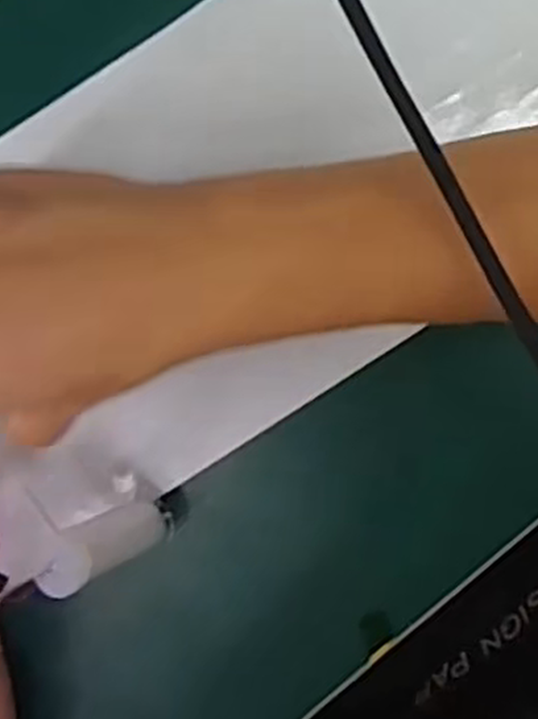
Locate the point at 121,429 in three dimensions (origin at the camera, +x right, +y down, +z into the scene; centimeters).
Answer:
(-5.7, 2.6, 36.7)

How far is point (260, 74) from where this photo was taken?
1.108ft

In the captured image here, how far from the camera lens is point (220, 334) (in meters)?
0.27

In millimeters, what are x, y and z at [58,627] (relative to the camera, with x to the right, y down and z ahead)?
(-85, 109, 395)

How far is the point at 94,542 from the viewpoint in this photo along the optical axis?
0.33m

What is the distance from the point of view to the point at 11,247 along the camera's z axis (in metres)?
0.27

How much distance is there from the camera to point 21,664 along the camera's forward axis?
0.39 metres

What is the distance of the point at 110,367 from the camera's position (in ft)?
0.90

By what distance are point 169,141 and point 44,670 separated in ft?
0.73

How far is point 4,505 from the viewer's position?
376 mm

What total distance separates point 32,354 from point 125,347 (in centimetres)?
2.6

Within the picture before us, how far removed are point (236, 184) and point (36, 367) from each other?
0.259 ft

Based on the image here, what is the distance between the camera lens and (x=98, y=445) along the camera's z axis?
1.201ft

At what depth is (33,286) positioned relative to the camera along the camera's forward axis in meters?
0.27

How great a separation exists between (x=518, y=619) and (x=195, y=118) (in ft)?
0.79

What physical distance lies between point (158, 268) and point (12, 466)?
0.14 meters

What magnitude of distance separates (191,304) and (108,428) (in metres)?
0.12

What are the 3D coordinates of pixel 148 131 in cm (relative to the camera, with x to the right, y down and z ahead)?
(-4.6, -8.9, 34.6)
